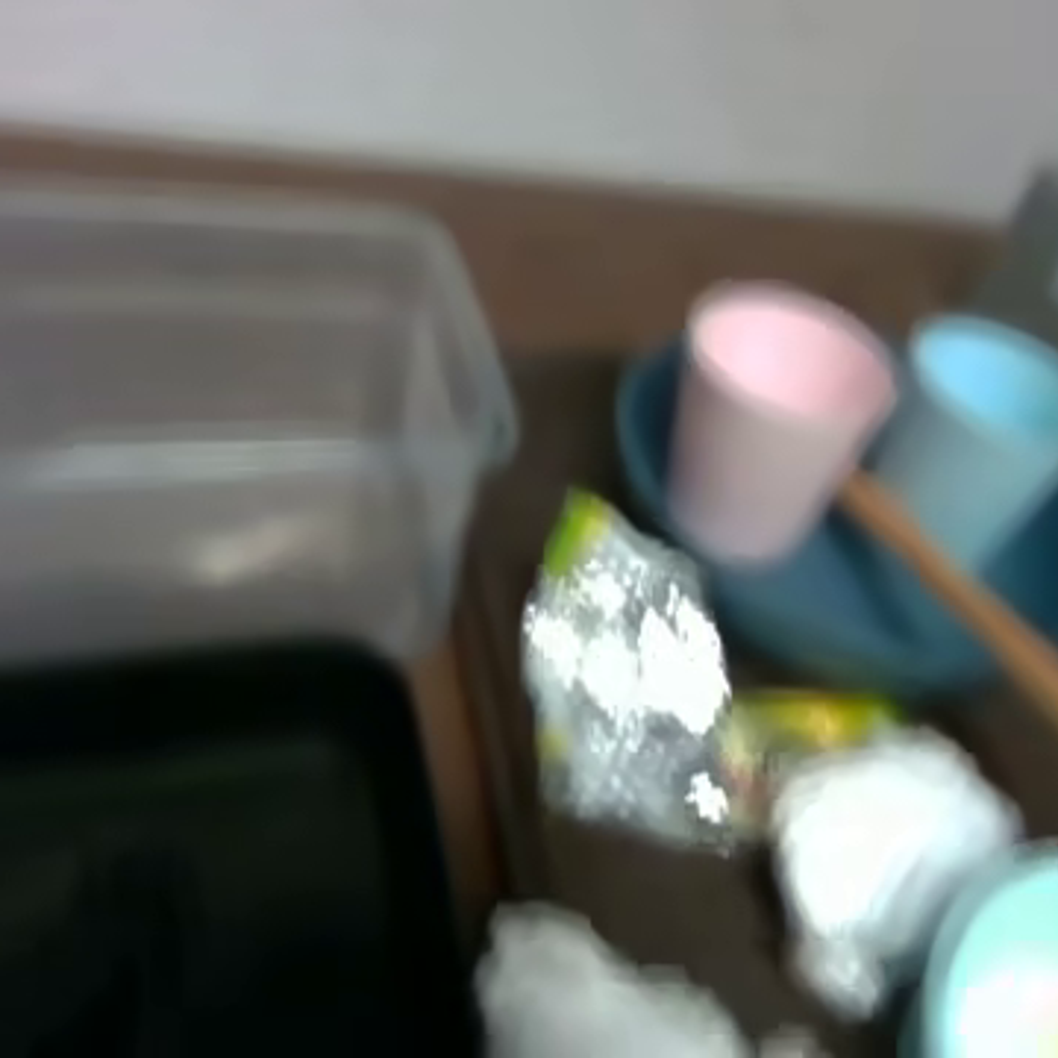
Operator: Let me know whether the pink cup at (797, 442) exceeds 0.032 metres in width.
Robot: Yes.
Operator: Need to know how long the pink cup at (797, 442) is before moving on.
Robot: 0.105 metres.
